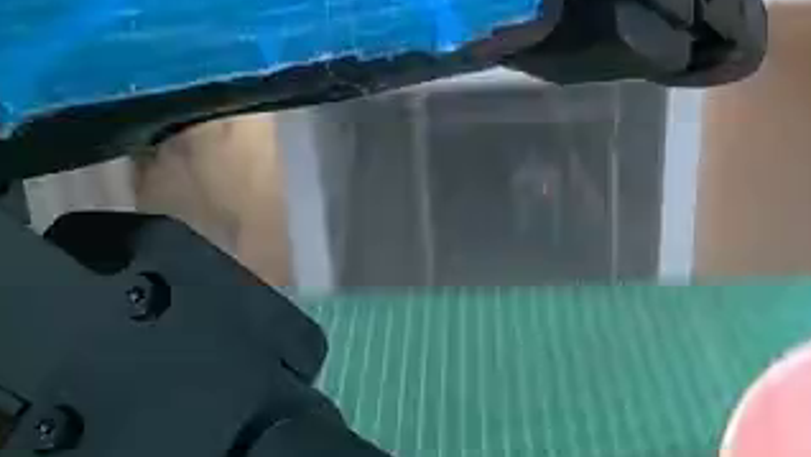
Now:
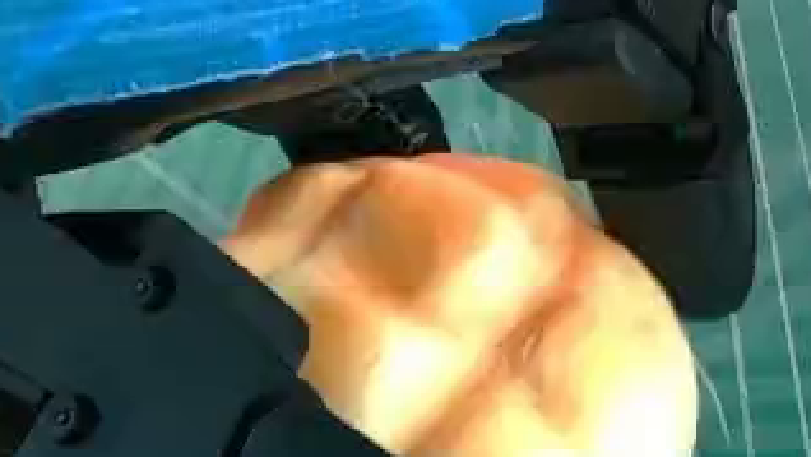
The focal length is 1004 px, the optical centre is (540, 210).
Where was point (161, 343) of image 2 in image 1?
on the gripper
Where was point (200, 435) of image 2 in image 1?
on the gripper
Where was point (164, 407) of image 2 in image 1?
on the gripper
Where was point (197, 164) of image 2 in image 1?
out of view
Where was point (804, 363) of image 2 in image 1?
out of view
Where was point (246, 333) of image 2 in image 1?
on the gripper
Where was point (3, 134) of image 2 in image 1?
on the gripper
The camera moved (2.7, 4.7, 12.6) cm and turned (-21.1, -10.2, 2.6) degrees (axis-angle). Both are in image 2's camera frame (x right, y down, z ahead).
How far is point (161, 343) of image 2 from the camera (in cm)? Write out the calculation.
Same point in image 1: it moves with the camera, so can't triangulate
Estimated depth ≈ 8.2 cm
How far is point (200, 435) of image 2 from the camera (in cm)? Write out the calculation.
Same point in image 1: it moves with the camera, so can't triangulate
Estimated depth ≈ 8.4 cm
